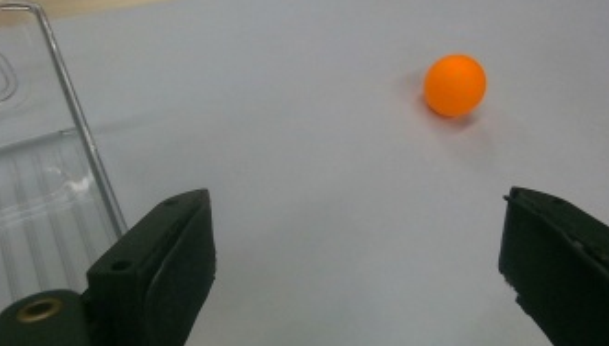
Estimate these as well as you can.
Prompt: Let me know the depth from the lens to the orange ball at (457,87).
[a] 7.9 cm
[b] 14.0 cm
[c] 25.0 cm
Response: [c]

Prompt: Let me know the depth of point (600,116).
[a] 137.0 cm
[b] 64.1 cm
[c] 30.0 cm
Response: [c]

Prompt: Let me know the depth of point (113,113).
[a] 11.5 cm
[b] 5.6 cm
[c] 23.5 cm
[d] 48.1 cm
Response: [c]

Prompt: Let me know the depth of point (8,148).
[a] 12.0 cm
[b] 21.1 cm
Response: [b]

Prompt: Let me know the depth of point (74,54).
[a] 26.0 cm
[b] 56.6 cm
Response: [a]

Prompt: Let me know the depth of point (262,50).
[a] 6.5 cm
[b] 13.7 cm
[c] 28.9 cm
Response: [c]

